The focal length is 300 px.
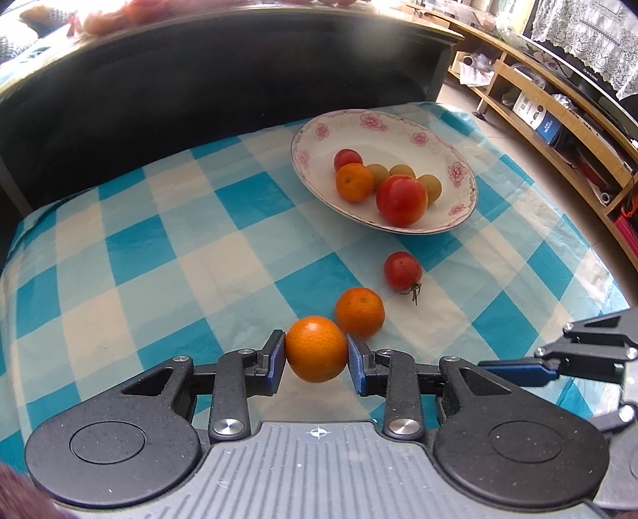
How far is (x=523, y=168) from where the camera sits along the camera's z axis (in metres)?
0.837

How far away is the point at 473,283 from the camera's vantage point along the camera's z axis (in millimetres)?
220

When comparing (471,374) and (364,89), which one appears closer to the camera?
(471,374)

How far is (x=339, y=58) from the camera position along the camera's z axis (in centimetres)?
26.5

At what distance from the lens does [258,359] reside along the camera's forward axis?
0.357 ft

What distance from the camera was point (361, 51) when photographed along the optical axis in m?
0.266

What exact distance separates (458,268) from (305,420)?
0.166 metres

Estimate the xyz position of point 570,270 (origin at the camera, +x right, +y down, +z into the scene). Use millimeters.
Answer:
(268, 1, 234)

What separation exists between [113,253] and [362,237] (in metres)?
0.199

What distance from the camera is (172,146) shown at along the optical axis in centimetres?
25.6

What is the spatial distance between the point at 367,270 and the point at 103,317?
0.193m

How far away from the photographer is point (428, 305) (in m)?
0.206

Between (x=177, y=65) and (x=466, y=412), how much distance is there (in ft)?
0.997

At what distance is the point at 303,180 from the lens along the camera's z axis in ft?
0.696

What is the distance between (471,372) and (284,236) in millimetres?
169

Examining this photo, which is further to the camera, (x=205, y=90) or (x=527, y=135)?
(x=527, y=135)

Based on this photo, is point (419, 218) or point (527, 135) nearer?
point (419, 218)

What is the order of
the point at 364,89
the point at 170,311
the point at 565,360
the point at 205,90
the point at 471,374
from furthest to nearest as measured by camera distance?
the point at 364,89 > the point at 205,90 > the point at 170,311 > the point at 565,360 > the point at 471,374

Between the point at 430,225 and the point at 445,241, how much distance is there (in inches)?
0.99

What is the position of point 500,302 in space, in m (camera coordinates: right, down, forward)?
(0.149, 0.027, 0.213)

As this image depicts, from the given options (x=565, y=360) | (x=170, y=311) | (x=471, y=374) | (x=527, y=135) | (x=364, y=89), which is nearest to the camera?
(x=471, y=374)

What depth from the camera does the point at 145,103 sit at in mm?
209

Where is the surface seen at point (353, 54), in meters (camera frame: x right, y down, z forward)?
(0.038, -0.237, 0.267)
